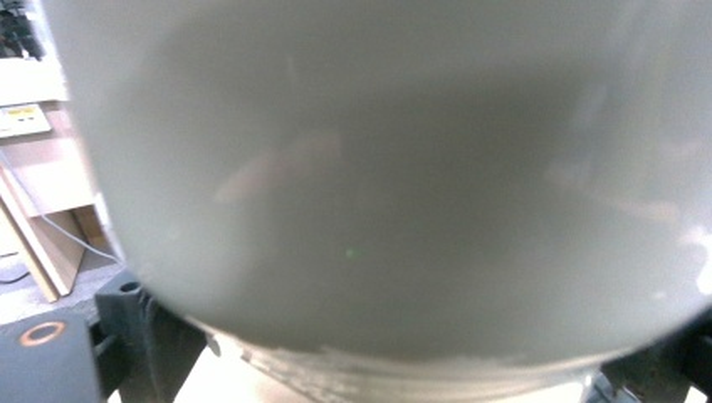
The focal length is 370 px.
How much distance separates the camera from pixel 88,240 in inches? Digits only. 61.4
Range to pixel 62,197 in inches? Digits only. 46.0
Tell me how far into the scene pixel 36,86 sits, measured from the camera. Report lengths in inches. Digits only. 39.5
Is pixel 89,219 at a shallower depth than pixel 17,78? No
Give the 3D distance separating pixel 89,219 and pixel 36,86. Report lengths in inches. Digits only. 27.8
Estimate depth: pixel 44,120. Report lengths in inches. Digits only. 41.2
